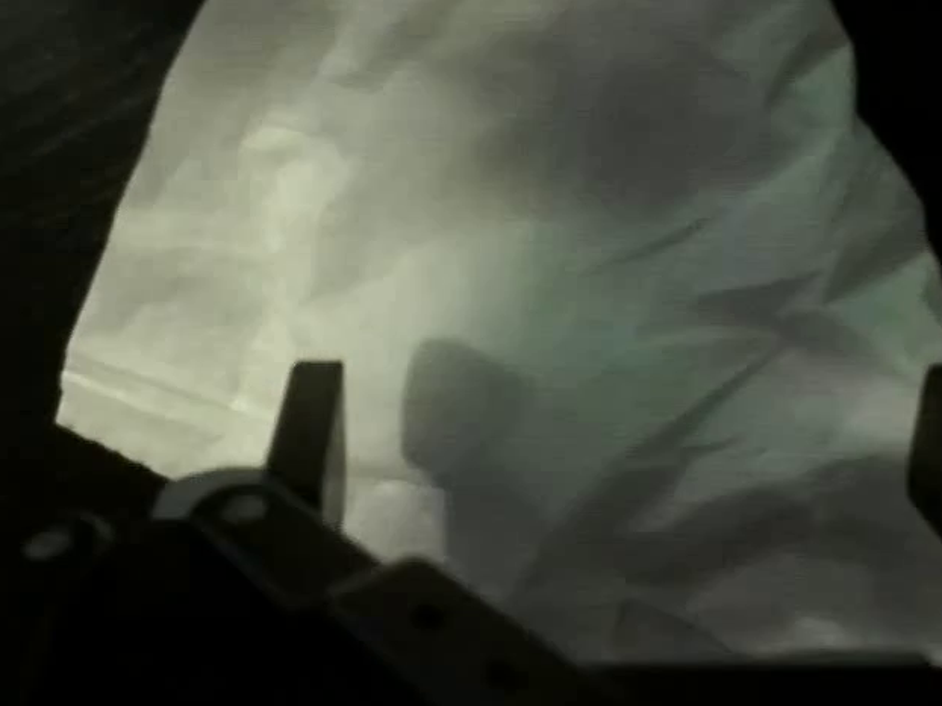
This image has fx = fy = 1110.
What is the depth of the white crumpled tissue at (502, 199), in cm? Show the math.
Actual span ≈ 12.6 cm
Edges: (126, 189), (921, 212)
Span in the image = √((921 - 126)² + (212 - 189)²) = 795 px
Depth = focal length × actual span / span in the image = 1110 × 12.6 / 795 = 17.6 cm
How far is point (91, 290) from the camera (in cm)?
19.4
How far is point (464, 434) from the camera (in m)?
0.185
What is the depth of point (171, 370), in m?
0.196
